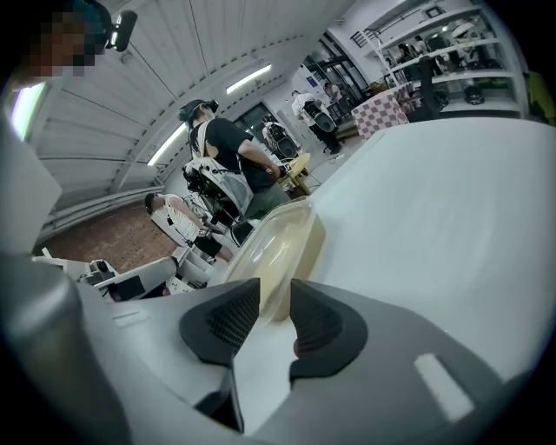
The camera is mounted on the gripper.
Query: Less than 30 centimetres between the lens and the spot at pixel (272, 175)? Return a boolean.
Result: false
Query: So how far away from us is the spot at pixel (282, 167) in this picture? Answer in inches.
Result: The depth is 34.1 inches.
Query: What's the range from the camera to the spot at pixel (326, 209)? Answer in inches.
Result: I'd say 9.3 inches.
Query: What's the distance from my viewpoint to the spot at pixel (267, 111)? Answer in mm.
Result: Around 3740 millimetres.
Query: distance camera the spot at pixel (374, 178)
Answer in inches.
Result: 7.8 inches from the camera.
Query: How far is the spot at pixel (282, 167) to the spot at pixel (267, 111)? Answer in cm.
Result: 435.6 centimetres
